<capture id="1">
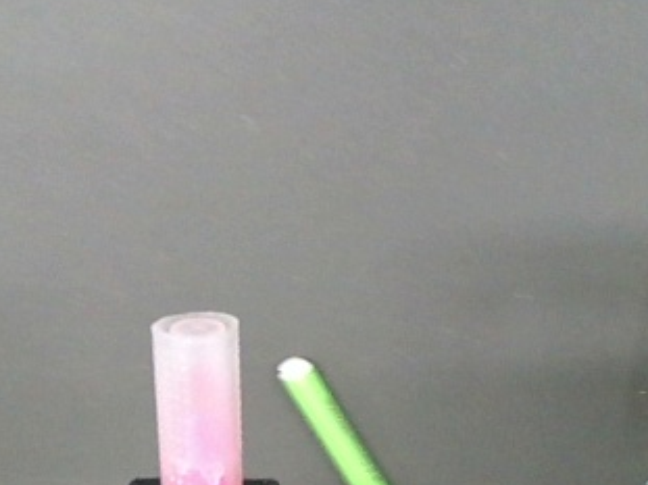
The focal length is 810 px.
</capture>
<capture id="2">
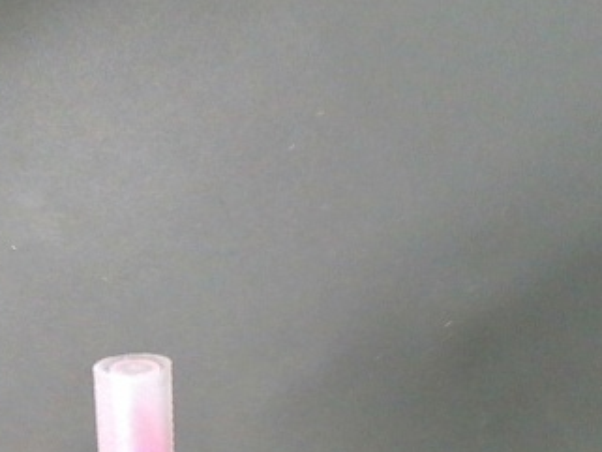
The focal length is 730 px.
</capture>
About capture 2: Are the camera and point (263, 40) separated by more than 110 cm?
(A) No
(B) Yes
A

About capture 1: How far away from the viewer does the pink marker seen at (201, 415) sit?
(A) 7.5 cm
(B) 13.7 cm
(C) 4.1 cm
B

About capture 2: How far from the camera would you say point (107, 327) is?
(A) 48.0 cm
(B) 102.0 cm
A

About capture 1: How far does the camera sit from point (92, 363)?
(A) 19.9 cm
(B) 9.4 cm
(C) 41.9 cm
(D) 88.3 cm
C

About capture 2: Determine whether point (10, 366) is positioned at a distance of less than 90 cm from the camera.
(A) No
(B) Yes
B

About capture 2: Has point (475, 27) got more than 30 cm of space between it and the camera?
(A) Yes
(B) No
A

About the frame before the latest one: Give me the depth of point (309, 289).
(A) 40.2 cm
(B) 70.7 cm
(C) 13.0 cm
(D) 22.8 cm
A

